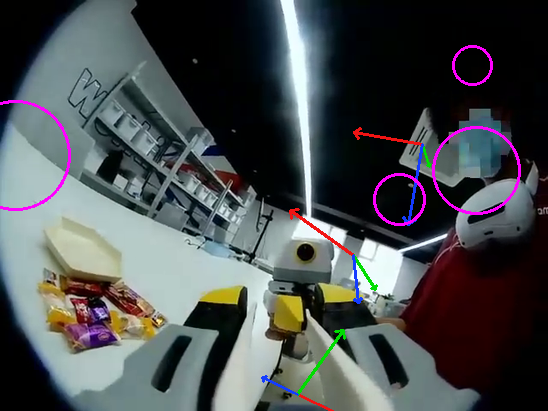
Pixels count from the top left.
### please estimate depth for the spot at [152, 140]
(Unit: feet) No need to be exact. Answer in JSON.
{"value_ft": 6}

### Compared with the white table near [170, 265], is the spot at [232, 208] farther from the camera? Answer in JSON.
{"value": true}

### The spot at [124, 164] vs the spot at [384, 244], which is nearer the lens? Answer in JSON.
{"value": "spot at [124, 164]"}

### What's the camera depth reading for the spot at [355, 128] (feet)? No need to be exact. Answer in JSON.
{"value_ft": 7}

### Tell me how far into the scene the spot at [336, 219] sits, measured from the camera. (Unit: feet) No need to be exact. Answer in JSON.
{"value_ft": 17}

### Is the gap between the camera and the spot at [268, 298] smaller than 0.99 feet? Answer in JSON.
{"value": true}

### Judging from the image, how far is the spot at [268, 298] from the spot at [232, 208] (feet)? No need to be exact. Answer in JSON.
{"value_ft": 15}

